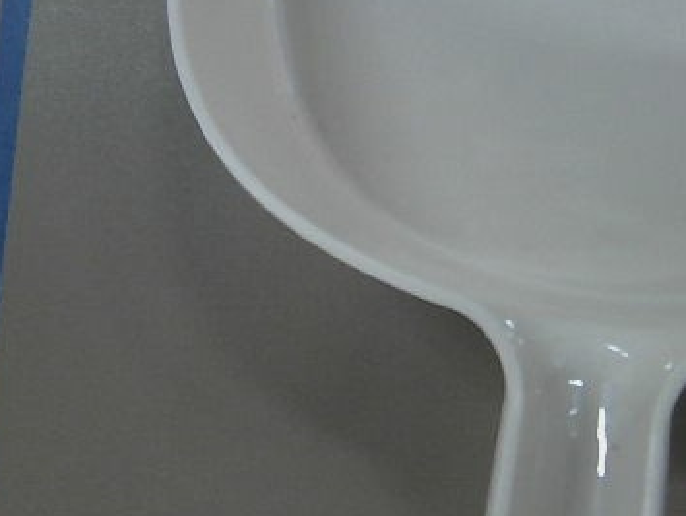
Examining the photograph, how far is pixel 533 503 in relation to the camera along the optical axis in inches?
6.62

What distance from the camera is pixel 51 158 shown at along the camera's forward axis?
0.901 ft

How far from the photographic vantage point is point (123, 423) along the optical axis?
0.849ft

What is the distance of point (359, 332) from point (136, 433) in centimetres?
7.0

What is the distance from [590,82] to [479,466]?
10.5 cm

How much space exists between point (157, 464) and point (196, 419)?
0.055ft

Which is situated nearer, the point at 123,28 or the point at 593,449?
the point at 593,449

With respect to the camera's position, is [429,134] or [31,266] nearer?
[429,134]

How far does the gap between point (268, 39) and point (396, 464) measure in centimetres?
12.2

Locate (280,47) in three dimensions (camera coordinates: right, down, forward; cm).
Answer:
(-1.7, -5.9, 25.7)

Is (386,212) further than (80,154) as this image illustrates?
No

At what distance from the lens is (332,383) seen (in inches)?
9.61

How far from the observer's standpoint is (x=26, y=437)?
26.6 centimetres

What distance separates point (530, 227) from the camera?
0.234 meters

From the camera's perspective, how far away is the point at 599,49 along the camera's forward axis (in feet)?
0.770

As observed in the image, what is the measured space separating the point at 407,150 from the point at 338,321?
0.050m

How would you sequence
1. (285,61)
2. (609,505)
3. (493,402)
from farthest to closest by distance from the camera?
(285,61)
(493,402)
(609,505)

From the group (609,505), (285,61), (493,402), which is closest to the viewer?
(609,505)

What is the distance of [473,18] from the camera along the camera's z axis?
245 millimetres

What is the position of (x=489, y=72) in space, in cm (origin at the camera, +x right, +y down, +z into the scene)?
(3.9, -5.0, 24.2)

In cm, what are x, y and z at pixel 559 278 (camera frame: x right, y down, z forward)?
(5.6, 0.5, 22.9)

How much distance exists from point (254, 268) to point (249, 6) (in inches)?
2.82

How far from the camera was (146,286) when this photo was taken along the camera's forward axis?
26.2cm
